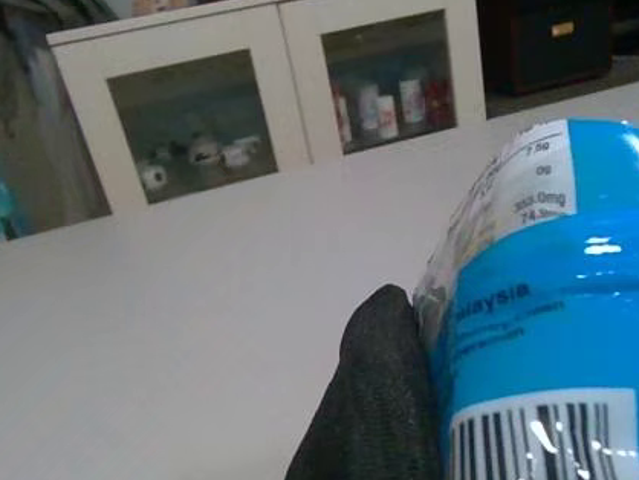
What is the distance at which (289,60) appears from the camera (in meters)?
1.037

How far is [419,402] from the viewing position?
6.6 cm

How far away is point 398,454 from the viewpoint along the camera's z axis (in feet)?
0.199

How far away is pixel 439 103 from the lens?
116.3 centimetres

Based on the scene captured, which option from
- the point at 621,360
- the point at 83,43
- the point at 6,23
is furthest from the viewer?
the point at 6,23

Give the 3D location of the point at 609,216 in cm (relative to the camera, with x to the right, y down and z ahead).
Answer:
(3.1, -0.3, 6.4)

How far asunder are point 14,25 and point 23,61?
0.220 ft

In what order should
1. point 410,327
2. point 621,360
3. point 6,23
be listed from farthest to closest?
point 6,23, point 410,327, point 621,360

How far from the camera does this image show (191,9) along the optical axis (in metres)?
0.984

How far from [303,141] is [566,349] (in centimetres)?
104.6

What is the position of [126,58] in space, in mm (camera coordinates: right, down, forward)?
(-294, -275, 983)

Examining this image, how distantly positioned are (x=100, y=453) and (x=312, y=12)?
0.886 m

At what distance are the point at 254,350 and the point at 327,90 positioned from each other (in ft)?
2.663

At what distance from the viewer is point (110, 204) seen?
1043mm

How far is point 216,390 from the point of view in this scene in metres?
0.289

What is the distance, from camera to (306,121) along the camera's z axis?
3.529 feet

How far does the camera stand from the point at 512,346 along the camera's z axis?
61 millimetres

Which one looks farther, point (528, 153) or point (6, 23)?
point (6, 23)

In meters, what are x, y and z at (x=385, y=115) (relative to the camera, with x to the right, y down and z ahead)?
(0.123, -0.229, 1.155)

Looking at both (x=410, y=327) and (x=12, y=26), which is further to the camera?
(x=12, y=26)

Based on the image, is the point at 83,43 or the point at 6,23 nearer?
the point at 83,43
